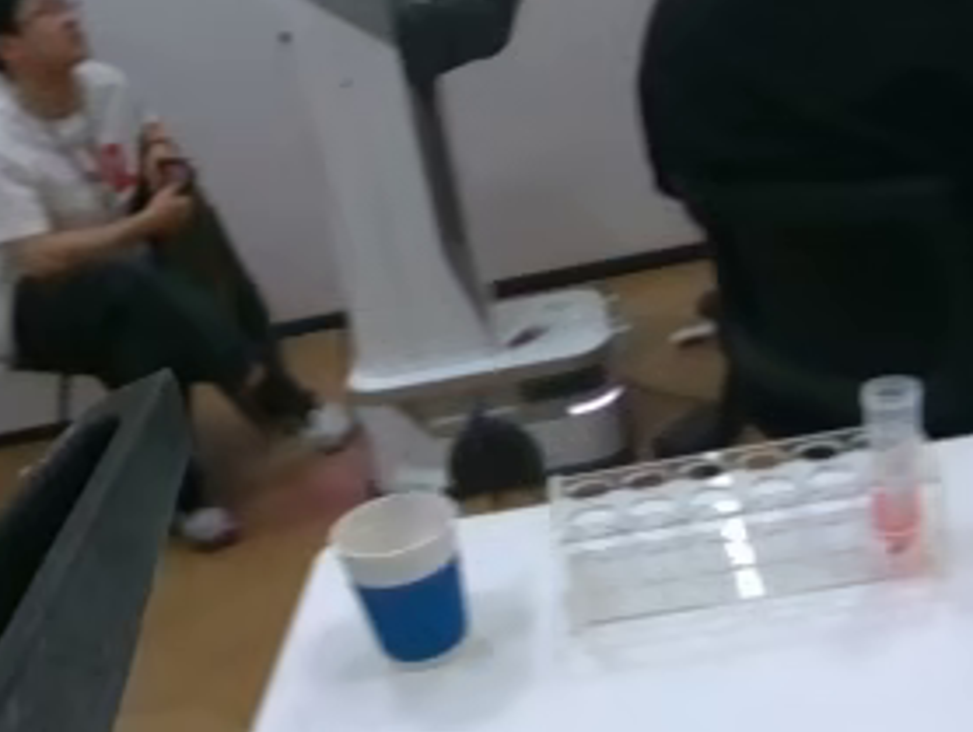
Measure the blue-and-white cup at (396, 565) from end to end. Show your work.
Actual span ~ 10.3 cm
Opposite edges: (390, 499), (407, 663)
Span in the image = sqrt((407 - 390)**2 + (663 - 499)**2) = 165 px
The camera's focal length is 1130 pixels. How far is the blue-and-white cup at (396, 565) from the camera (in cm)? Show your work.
Depth = focal length * actual span / span in the image = 1130 * 10.3 / 165 = 70.5 cm
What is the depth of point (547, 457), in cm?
239.5
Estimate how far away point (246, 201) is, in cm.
354.2
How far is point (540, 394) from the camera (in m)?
2.378
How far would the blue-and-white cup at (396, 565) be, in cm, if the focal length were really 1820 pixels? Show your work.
Depth = focal length * actual span / span in the image = 1820 * 10.3 / 165 = 113.6 cm
